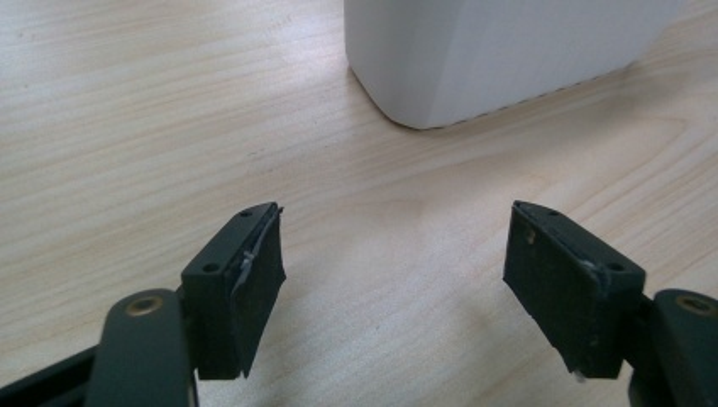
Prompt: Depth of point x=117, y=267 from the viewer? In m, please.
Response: 0.118 metres

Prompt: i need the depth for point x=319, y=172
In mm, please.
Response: 142 millimetres

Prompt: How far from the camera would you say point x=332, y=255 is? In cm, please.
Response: 12.4 centimetres

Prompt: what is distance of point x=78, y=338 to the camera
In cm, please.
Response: 10.6 centimetres

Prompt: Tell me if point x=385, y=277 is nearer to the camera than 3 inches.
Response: no

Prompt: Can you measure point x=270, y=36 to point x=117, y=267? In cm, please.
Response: 12.9 centimetres

